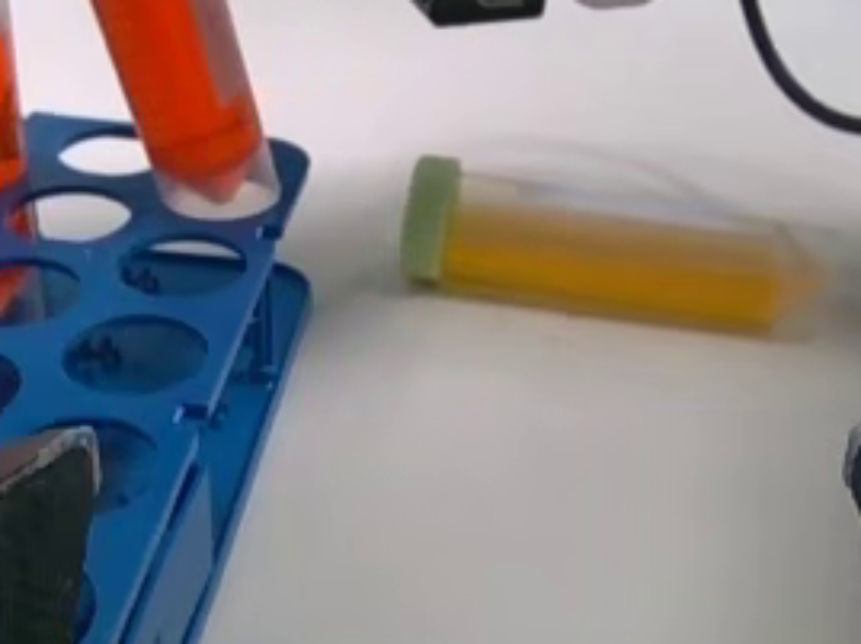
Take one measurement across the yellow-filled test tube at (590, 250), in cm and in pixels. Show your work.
True span ≈ 12.1 cm
Endpoints: (404, 218), (817, 289)
Apparent span = √((817 − 404)² + (289 − 218)²) = 419 px
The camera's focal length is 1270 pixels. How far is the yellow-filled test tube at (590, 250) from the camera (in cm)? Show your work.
Depth = focal length × true span / apparent span = 1270 × 12.1 / 419 = 36.7 cm
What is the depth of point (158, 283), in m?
0.288
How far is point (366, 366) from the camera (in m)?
0.326
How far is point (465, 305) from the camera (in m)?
0.351
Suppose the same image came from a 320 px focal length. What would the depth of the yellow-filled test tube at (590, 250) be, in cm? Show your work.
Depth = focal length × true span / apparent span = 320 × 12.1 / 419 = 9.2 cm
